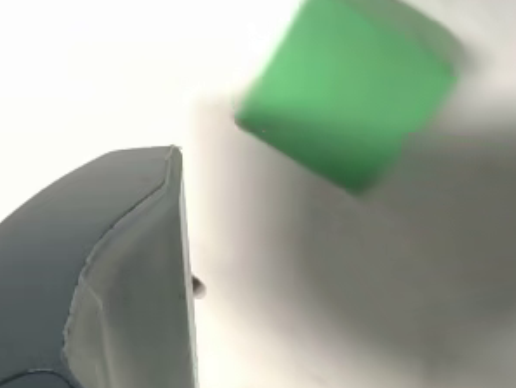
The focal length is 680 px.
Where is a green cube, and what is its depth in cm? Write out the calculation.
Position in the image: (350, 79)
Edges: (281, 39), (421, 126)
Size in the image = sqrt((421 - 281)**2 + (126 - 39)**2) = 165 px
True size ~ 4.0 cm
Depth = focal length * true size / size in the image = 680 * 4.0 / 165 = 16.5 cm
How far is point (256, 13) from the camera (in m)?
0.201
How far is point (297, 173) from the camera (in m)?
0.221
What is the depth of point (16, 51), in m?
0.231
